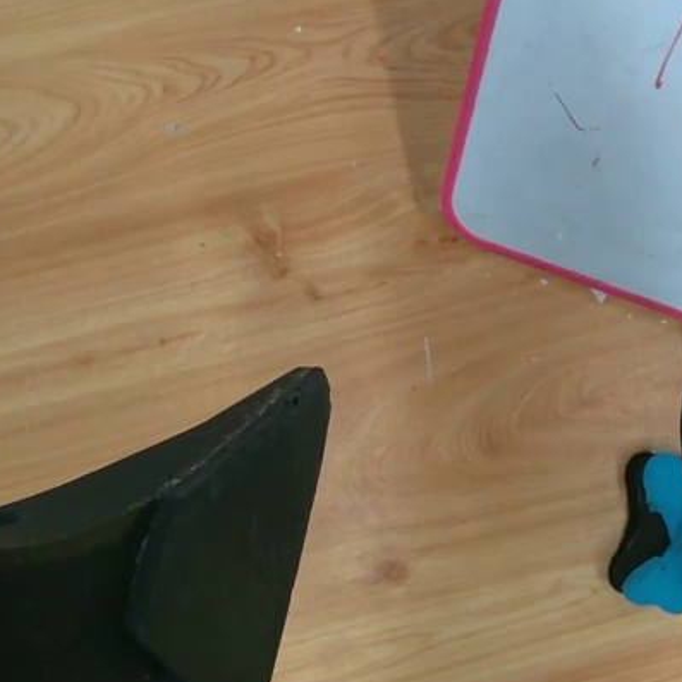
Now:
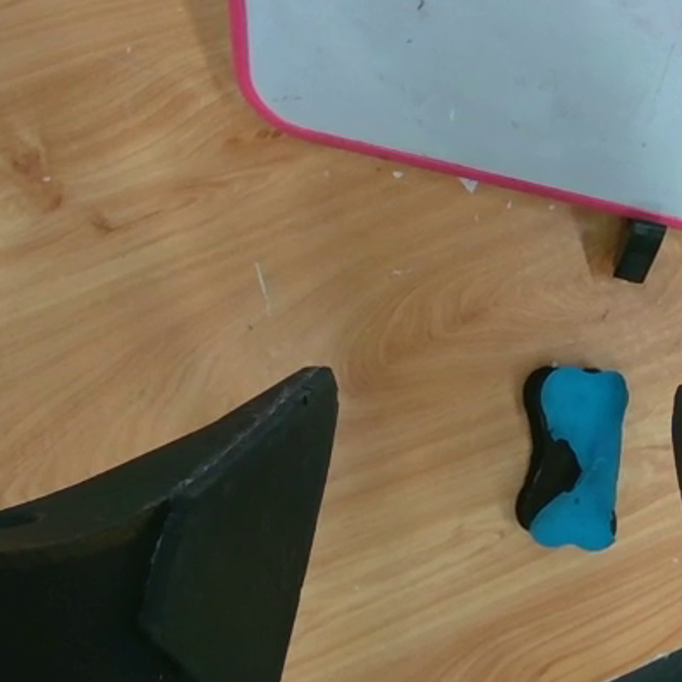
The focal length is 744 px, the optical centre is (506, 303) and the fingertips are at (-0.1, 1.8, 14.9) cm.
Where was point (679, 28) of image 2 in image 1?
out of view
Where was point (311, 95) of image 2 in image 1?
[494, 215]
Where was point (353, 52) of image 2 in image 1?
[535, 188]
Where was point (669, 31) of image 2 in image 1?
out of view
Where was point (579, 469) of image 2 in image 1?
[668, 540]
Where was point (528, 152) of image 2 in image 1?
[656, 276]
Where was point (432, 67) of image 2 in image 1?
[593, 206]
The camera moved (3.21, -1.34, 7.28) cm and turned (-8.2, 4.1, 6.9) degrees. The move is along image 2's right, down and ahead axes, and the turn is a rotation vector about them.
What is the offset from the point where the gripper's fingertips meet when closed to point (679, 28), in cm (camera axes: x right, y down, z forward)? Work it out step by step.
Same point in image 1: out of view, so can't triangulate
Depth by eye ≈ 22.6 cm
Right of the camera = (x - centre x) · depth / focal length = (679 - 506) · 22.6 / 744 = 5.3 cm
Down from the camera = (y - centre y) · depth / focal length = (28 - 303) · 22.6 / 744 = -8.4 cm
From the fingertips = (right, down, depth) - fingertips = (5.3, -8.4, 22.6) - (-0.1, 1.8, 14.9) = (5.4, -10.2, 7.7) cm
Between the fingers? no
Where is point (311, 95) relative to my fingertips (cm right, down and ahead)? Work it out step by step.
Same point in image 1: (494, 215)
Lens distortion: small
Without the rotation = (494, 215) rotated by (8.2, -4.1, -6.9) degrees = (422, 109)
Shift in x = 422 - 311 = 111 px
Pixels from centre = 422 - 506 = -84 px
Depth = (focal length · move right - pixels from centre · move ahead) / shift = (744 · 3.21 - (-84) · 7.28) / 111 = (2388.24 - (-611.52)) / 111 = 2999.76 / 111 = 27.0 cm
Right of the camera = (x - centre x) · depth / focal length = (311 - 506) · 27.0 / 744 = -7.1 cm
Down from the camera = (y - centre y) · depth / focal length = (95 - 303) · 27.0 / 744 = -7.5 cm
From the fingertips = (right, down, depth) - fingertips = (-7.1, -7.5, 27.0) - (-0.1, 1.8, 14.9) = (-7.0, -9.3, 12.1) cm
Between the fingers? no
